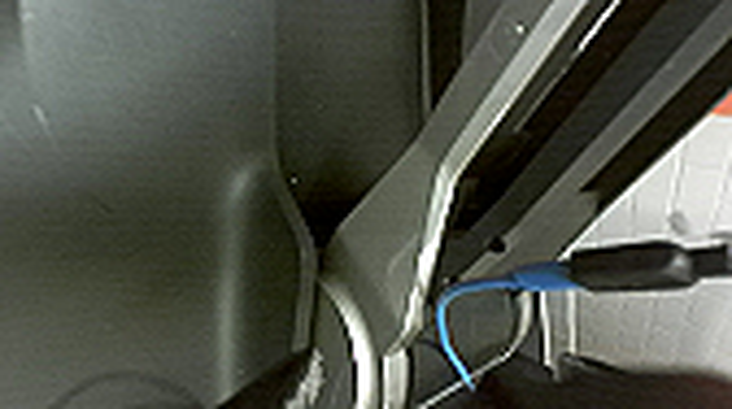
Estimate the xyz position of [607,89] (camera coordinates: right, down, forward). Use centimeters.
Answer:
(9.4, -4.8, 14.7)

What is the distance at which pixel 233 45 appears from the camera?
225 mm

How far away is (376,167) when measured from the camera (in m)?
0.353

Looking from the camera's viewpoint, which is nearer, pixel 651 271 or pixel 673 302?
pixel 651 271

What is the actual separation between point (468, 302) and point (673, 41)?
176mm

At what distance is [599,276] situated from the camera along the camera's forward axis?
11.2cm

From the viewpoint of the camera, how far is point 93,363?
201 millimetres

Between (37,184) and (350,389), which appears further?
(350,389)

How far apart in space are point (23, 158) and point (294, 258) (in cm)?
13.3

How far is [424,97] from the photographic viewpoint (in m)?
0.387

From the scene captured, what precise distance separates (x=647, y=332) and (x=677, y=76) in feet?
4.590

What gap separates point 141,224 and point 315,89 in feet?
0.536

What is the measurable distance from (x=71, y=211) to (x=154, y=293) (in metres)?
0.059

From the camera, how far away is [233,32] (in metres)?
0.224

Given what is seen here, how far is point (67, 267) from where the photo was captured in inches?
7.37

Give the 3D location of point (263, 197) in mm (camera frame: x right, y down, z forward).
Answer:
(-59, -10, 235)

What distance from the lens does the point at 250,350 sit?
0.247 meters

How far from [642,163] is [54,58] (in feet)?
0.990

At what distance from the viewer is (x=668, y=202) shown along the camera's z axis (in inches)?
35.86

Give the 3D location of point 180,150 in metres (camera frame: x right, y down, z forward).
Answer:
(-0.099, -0.036, 0.213)

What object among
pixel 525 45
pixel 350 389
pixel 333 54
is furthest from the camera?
pixel 333 54

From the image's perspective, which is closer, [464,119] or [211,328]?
[464,119]

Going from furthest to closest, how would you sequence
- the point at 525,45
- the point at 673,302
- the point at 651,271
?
1. the point at 673,302
2. the point at 525,45
3. the point at 651,271
